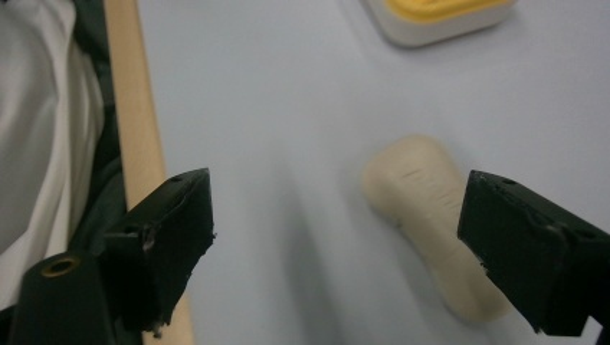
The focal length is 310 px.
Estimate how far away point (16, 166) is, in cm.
21.0
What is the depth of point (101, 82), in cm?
23.9
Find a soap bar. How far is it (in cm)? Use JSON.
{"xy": [413, 183], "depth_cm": 14.8}
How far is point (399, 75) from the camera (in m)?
0.21
